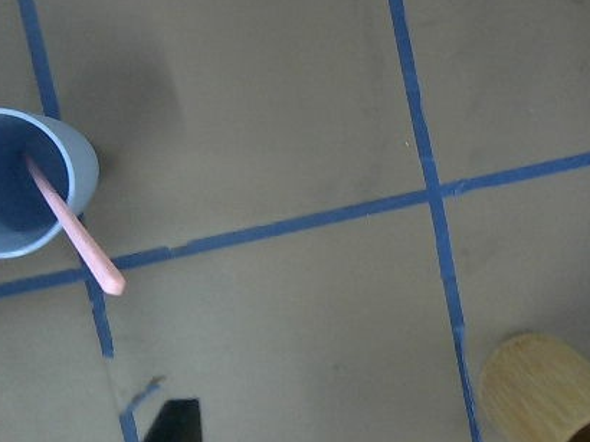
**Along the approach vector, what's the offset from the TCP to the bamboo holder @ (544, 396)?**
23.5 centimetres

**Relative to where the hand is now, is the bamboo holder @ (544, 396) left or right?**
Right

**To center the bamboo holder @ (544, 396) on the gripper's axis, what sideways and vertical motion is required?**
Right by 10.4 centimetres; down by 10.3 centimetres

